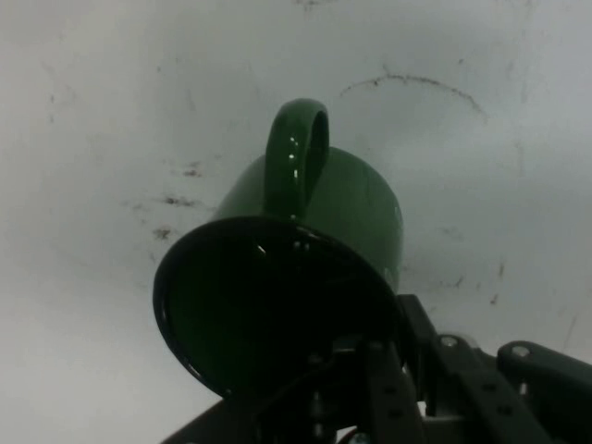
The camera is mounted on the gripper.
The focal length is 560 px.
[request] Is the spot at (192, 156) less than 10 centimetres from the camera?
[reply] No
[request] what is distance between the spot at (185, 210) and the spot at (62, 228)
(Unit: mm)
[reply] Roughly 89 millimetres in a straight line.
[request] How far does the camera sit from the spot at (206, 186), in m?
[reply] About 0.317 metres from the camera.
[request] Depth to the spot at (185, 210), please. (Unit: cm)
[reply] Its depth is about 32.7 centimetres.
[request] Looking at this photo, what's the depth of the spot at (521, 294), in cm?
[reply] About 28.9 centimetres from the camera.
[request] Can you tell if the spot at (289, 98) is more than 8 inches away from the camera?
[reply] Yes
